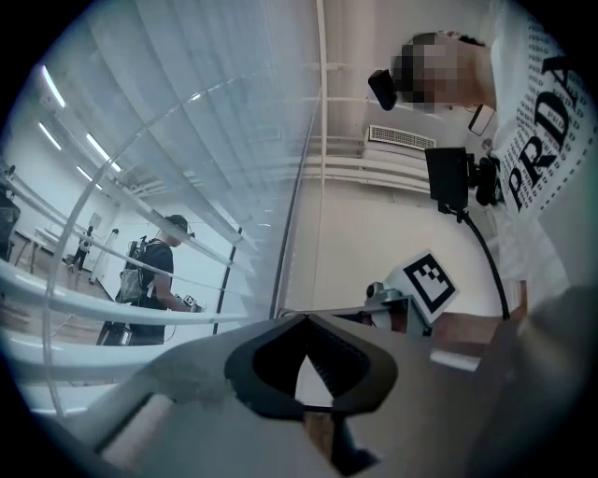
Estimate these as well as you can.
| the point at (334, 253) camera range | 1.5 m. |
| the point at (323, 223) / the point at (374, 232) distance | 0.6 m. |
| the point at (421, 175) depth estimate | 1.4 m. |
| the point at (374, 232) camera depth | 1.6 m. |
| the point at (377, 246) distance from the point at (421, 175) | 1.2 m. |
| distance the point at (334, 253) to the point at (401, 128) | 1.7 m. |
| the point at (401, 128) camera distance | 1.2 m. |
